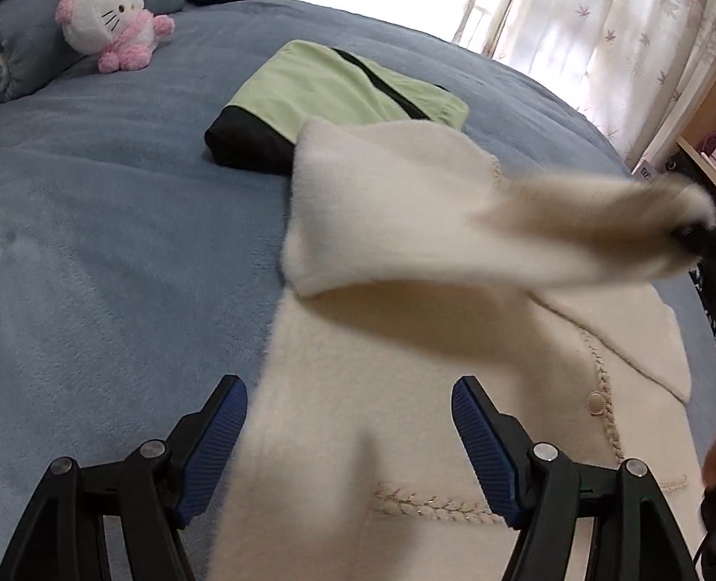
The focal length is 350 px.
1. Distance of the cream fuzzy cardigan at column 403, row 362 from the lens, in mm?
220mm
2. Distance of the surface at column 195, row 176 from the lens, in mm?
280mm
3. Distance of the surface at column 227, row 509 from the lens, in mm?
137mm
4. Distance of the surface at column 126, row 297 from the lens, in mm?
193mm
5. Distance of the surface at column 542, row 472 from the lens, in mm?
65mm
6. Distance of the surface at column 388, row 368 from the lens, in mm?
214mm
